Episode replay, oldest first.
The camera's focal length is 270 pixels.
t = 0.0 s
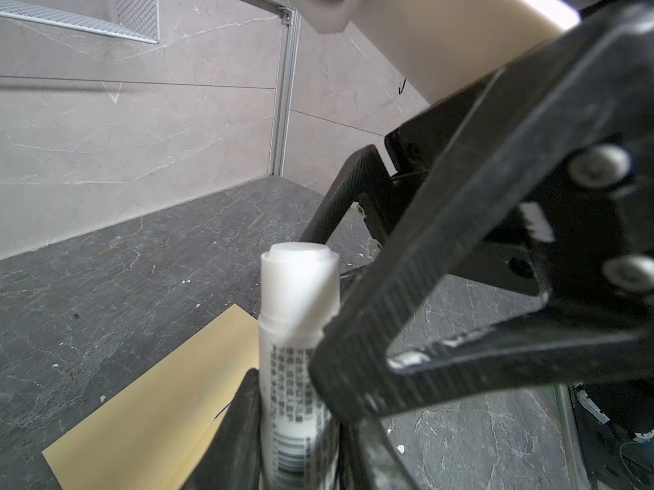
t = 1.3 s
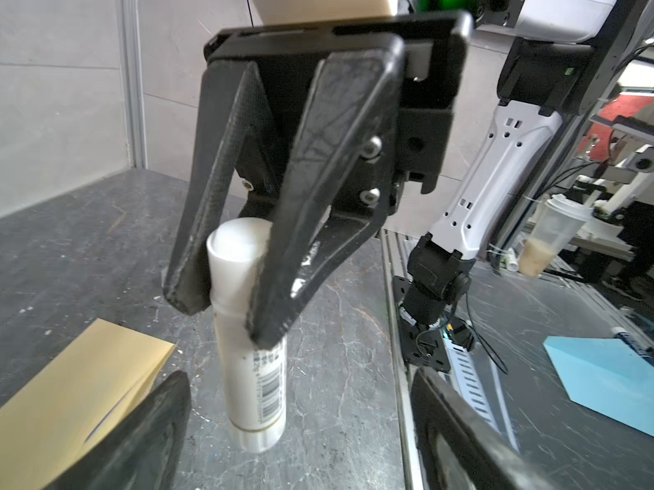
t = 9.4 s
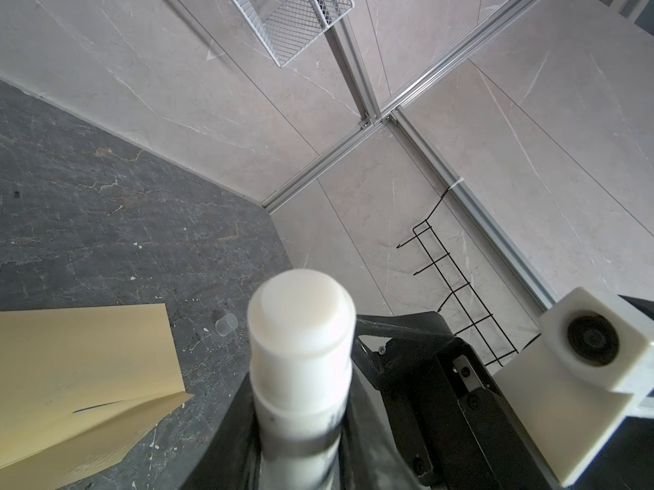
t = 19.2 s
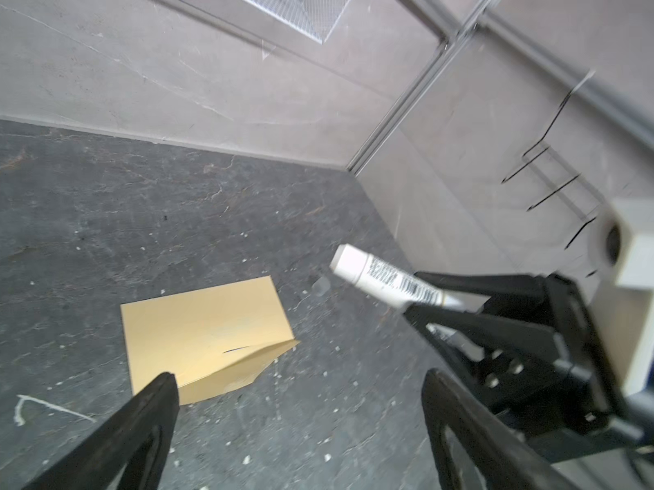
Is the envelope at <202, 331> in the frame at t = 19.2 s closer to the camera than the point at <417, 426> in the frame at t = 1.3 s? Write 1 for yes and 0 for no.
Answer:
0
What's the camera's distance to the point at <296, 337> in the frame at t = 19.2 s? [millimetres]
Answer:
445 mm.
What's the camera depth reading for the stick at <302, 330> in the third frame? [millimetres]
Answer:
52 mm.
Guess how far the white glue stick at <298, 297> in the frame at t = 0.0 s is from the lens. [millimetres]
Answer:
70 mm.
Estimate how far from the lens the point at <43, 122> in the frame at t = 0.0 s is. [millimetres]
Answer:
358 mm.
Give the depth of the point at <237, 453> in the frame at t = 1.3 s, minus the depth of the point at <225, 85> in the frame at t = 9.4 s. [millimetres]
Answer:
-225 mm.
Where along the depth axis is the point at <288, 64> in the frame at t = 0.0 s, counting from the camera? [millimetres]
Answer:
730 mm.
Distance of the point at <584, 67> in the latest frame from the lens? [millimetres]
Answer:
561 mm.
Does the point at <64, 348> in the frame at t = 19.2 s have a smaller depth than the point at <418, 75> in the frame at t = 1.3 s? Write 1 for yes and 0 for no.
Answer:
0
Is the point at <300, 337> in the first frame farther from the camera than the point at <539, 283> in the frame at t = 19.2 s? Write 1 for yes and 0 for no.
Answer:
0
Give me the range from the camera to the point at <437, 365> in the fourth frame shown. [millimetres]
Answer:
613 mm.
